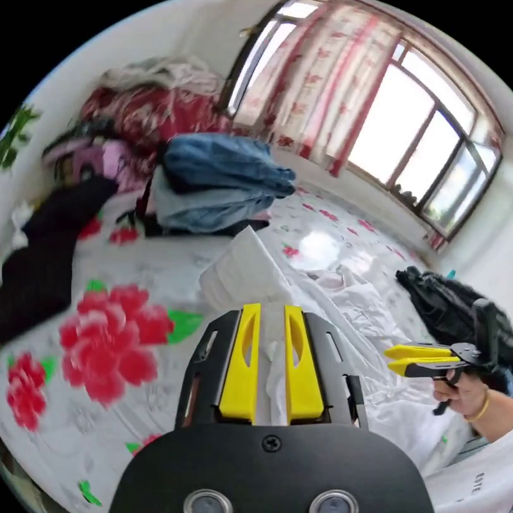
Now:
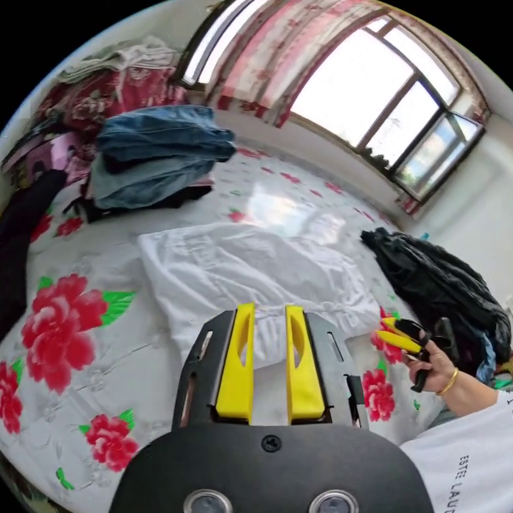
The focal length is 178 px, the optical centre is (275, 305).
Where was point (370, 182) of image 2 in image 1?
[400, 219]
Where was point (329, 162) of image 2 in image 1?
[361, 200]
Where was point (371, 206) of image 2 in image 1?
[401, 243]
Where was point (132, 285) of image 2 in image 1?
[200, 308]
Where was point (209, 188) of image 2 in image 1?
[266, 223]
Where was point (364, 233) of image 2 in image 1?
[398, 273]
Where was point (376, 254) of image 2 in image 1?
[410, 294]
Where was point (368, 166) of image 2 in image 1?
[397, 202]
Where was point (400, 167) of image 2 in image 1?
[427, 203]
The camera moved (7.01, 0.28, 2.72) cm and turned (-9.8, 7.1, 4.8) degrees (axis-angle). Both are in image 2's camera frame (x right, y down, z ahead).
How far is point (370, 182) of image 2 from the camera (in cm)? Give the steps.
Match in image 1: (400, 219)
Lens distortion: too large to triangulate
Depth by eye ≈ 139.8 cm
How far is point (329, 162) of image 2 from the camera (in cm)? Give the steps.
Match in image 1: (361, 200)
Lens distortion: too large to triangulate
Depth by eye ≈ 123.0 cm
